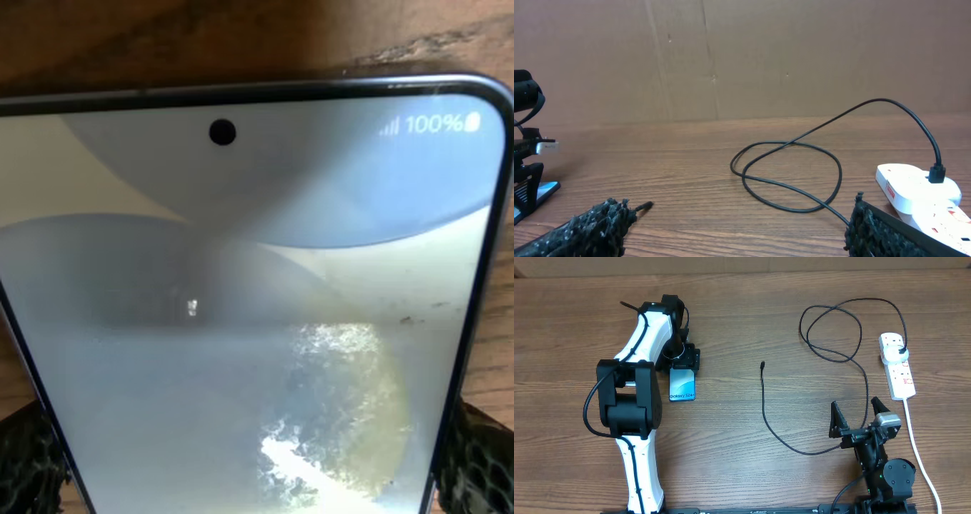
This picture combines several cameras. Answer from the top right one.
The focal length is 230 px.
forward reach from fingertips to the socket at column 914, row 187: 6 inches
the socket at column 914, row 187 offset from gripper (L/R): 8 inches to the right
